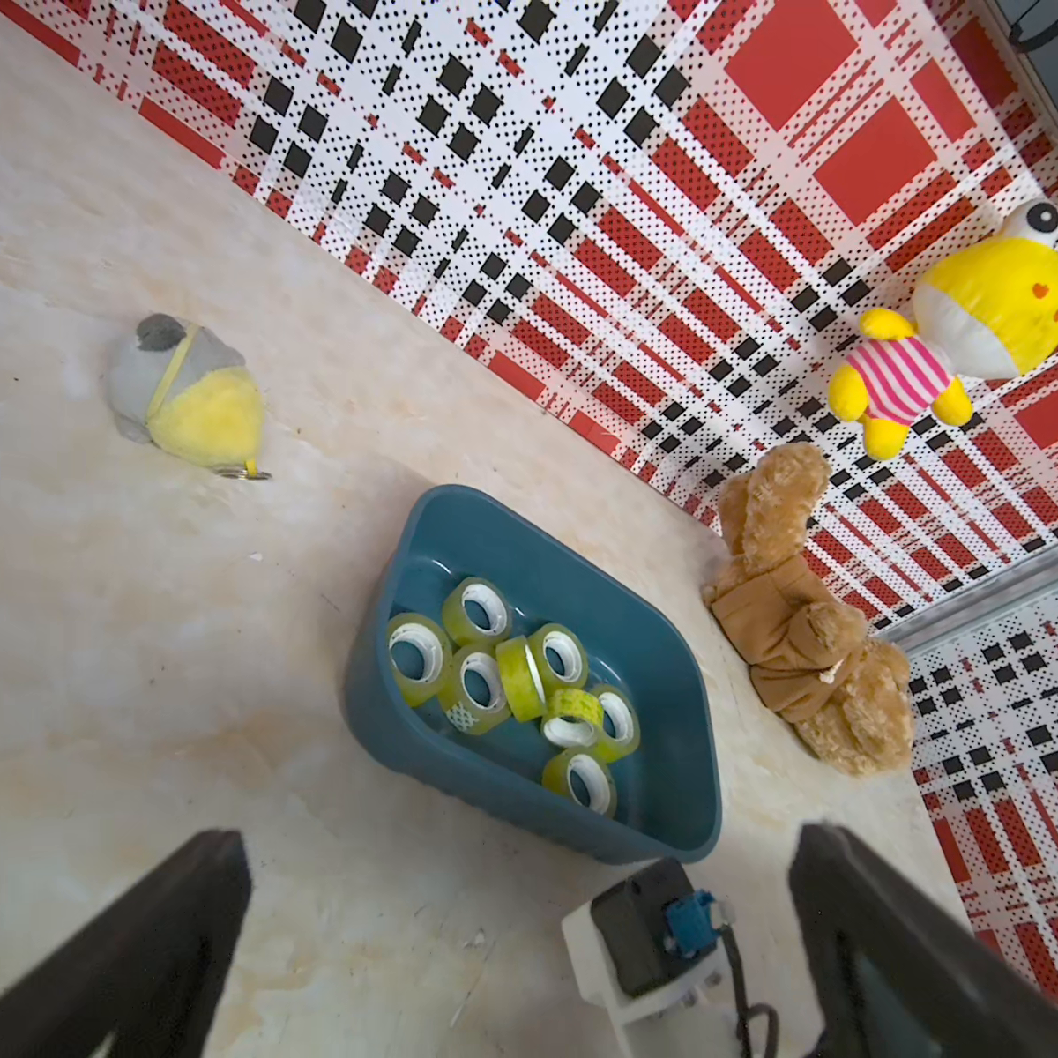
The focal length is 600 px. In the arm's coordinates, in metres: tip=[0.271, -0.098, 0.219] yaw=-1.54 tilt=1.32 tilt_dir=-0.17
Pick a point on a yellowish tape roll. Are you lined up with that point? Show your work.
Yellowish tape roll: at (412, 629)
Spot straight below the gripper: (158, 1021)
Offset right in the picture ≈ 0.069 m
Offset up in the picture ≈ 0.179 m
Picture right, in the arm's axes = (cos(yaw), sin(yaw)) = (cos(-1.54), sin(-1.54)) = (0.031, -1.000)
Picture up, in the arm's axes = (-sin(yaw), cos(yaw)) = (1.000, 0.031)
Move = offset right * picture right + offset up * picture up = 0.069 * (0.031, -1.000) + 0.179 * (1.000, 0.031) = (0.181, -0.063) m
Goal = tip + move = (0.271, -0.098) + (0.181, -0.063) = (0.452, -0.161) m
Length of the move = sqrt(0.181^2 + (-0.063)^2) = 0.192 m
Lined up (within 0.02 m)? 0.192 >= 0.02, so no
